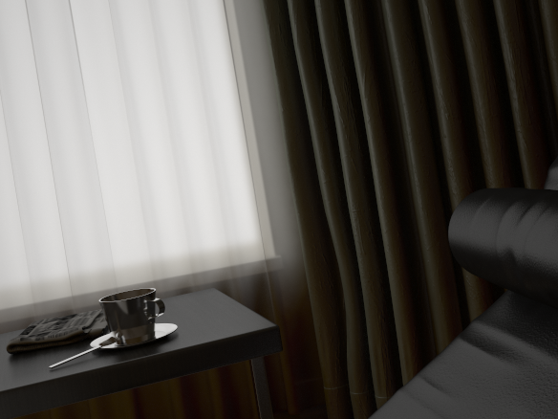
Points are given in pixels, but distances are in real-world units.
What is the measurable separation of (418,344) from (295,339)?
436 millimetres

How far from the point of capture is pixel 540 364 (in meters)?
0.98

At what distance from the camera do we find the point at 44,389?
4.31ft

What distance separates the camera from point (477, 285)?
6.70ft

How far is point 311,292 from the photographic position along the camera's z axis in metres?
2.39

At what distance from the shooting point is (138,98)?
2380 millimetres

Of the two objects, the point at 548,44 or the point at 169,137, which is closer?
the point at 548,44

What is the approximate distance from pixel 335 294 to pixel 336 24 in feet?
2.47

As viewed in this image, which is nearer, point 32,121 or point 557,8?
point 557,8

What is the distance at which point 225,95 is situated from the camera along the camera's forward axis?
2432 millimetres

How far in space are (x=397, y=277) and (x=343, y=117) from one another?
1.42 ft

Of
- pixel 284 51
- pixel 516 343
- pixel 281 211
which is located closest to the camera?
pixel 516 343

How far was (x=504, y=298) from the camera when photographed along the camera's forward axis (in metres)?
1.19

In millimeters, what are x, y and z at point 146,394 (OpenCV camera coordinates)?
(-375, 521, 2461)

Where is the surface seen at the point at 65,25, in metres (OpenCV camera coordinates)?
(-0.59, -0.51, 2.32)

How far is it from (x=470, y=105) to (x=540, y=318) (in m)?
1.08

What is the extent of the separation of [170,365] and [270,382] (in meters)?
1.18

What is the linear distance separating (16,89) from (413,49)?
110 centimetres

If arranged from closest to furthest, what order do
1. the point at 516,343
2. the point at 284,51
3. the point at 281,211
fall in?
the point at 516,343
the point at 284,51
the point at 281,211

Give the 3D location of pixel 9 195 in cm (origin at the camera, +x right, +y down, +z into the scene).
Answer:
(-75, -4, 236)

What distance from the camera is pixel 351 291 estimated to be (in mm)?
2301

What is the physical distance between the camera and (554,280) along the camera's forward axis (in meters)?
0.87
